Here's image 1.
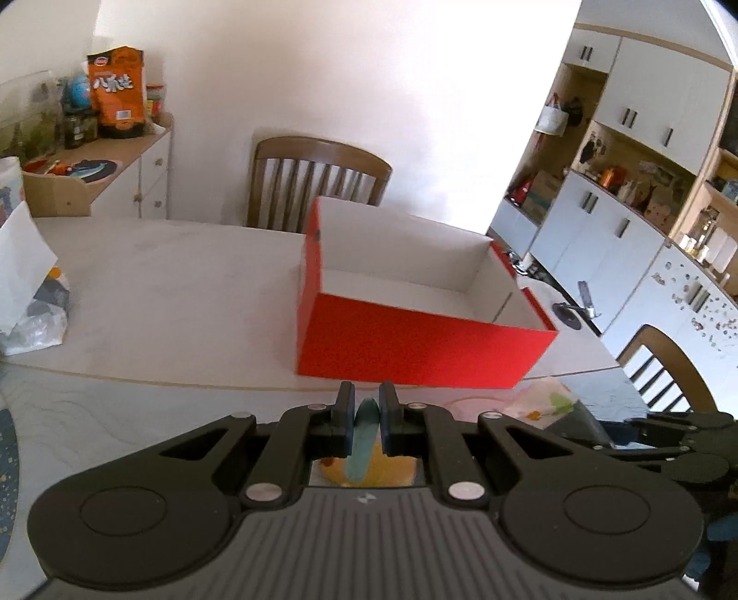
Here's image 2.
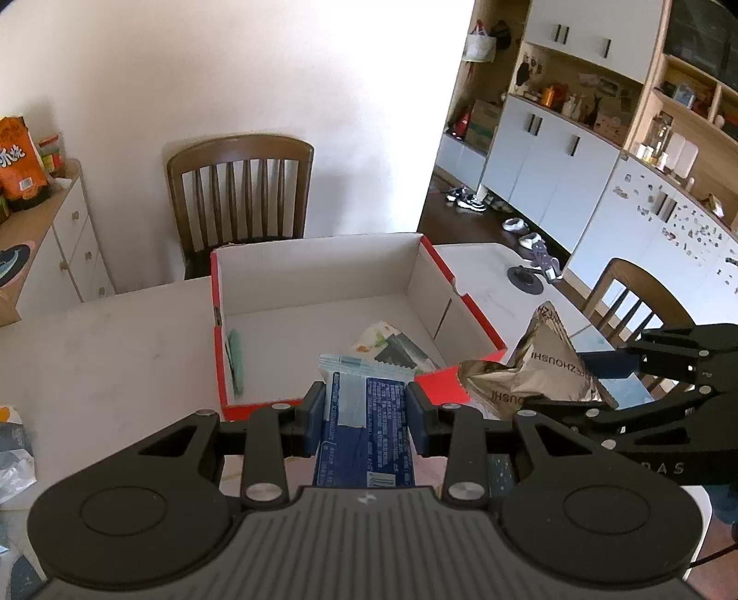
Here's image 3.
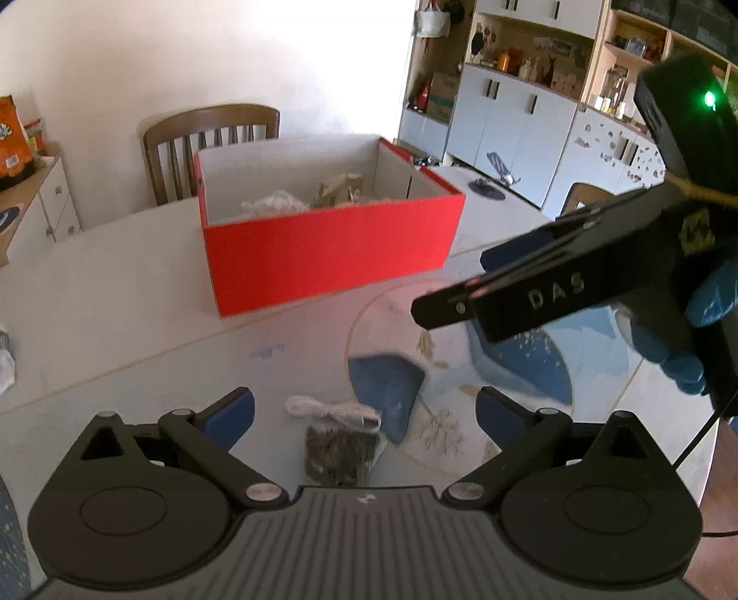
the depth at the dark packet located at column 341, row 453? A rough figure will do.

It's about 24 centimetres away.

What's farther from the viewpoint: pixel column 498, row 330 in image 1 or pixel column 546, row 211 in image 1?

Pixel column 546, row 211 in image 1 lies farther out.

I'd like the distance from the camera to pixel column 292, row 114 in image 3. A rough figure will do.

Pixel column 292, row 114 in image 3 sits about 110 centimetres away.

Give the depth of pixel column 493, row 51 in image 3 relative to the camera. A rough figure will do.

205 centimetres.

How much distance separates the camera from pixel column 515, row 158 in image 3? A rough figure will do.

Pixel column 515, row 158 in image 3 sits about 216 centimetres away.

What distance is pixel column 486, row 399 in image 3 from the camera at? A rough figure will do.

I'd say 13 centimetres.

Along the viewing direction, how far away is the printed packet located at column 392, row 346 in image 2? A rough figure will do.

Roughly 40 centimetres from the viewpoint.

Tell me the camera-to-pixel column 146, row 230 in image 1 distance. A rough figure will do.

Estimated at 46 centimetres.

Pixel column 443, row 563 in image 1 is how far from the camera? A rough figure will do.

I'd say 4 centimetres.

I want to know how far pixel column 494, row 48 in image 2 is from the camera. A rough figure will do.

Around 215 centimetres.

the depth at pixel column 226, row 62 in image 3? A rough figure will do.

84 centimetres, roughly.

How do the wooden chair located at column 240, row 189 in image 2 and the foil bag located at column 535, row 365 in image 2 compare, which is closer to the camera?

Pretty sure it's the foil bag.

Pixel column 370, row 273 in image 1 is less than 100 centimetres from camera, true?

yes

